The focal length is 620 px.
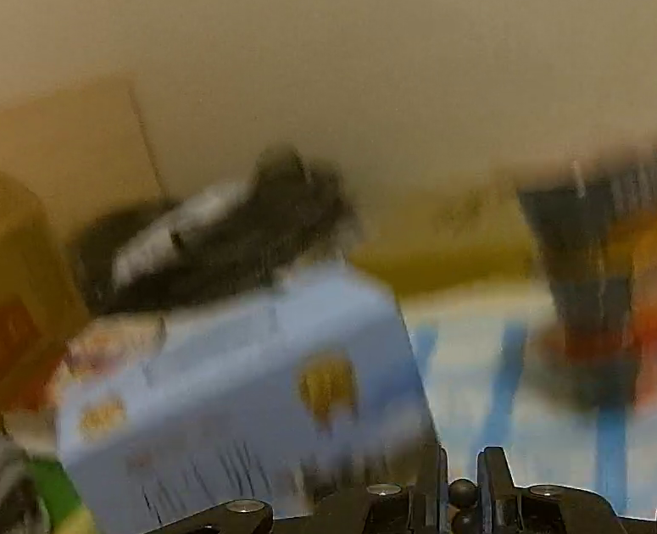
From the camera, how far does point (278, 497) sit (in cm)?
45.5

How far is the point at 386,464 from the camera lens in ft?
1.589

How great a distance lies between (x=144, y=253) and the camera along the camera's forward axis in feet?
3.449

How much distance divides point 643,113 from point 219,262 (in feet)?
2.615

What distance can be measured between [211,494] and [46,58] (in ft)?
4.701

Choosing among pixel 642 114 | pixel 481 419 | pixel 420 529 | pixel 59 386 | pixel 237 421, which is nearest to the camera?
pixel 420 529

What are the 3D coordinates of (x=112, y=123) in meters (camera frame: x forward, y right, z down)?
(1.382, -0.508, -0.329)

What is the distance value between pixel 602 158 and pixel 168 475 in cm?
41.1

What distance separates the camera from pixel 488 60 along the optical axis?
1.127 m

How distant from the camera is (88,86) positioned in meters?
1.315

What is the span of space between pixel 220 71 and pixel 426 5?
48.3 cm

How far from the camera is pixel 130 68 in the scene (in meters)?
1.444

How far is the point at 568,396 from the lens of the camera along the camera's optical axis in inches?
24.07

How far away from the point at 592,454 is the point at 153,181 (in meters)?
1.245

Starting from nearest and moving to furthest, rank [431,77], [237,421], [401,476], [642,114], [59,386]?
[237,421], [401,476], [59,386], [642,114], [431,77]

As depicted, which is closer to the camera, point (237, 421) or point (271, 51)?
point (237, 421)

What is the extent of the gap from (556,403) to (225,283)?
565 millimetres

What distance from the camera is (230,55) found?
4.366 feet

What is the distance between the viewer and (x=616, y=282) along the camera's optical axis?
0.509 meters

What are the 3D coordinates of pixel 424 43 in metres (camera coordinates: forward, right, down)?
(1.163, 0.171, -0.432)

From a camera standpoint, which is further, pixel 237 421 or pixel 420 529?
pixel 237 421

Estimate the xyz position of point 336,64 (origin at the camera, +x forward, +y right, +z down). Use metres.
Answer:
(1.249, 0.006, -0.410)

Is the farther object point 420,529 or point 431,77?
point 431,77
